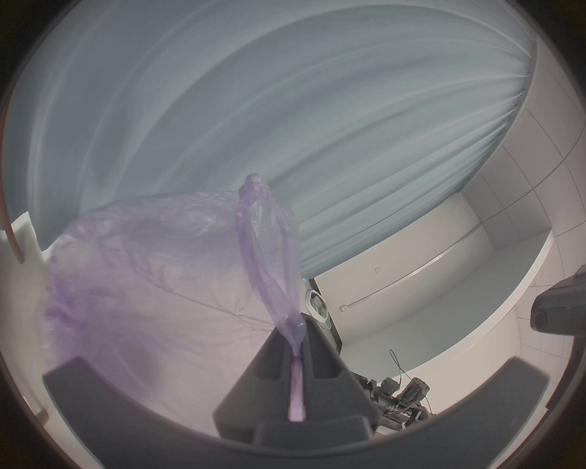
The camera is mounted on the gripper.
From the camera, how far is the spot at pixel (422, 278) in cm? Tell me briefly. The range from the camera to the spot at pixel (422, 278) is 154.6 centimetres.
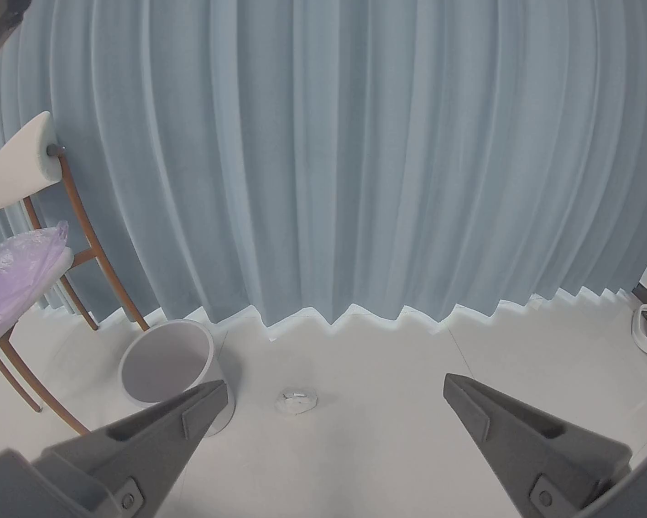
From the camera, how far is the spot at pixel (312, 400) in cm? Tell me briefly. The range from the camera to the spot at pixel (312, 400) is 54.3 centimetres.
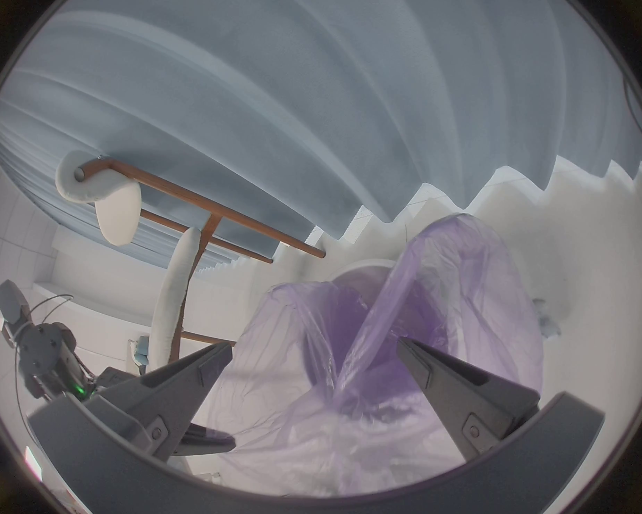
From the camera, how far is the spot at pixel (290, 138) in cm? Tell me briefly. The range from the camera to the spot at pixel (290, 138) is 34.0 centimetres.
